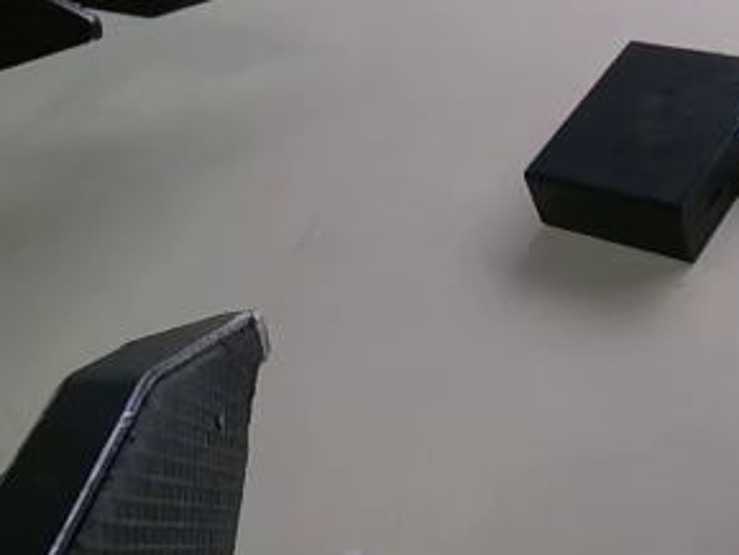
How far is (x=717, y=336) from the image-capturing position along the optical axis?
0.204 meters

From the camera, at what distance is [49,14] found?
11.19 inches

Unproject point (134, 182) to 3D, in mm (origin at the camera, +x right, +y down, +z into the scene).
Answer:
(-72, -30, 330)

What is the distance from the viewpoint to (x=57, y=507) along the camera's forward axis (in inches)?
2.66

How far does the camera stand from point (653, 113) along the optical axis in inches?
9.41

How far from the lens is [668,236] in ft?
0.723

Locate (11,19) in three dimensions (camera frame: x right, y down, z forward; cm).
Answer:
(-9.4, -6.9, 28.5)

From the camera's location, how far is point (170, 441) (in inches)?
3.11

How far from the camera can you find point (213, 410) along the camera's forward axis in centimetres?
9.0

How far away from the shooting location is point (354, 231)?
0.277m

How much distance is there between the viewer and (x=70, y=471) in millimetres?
70
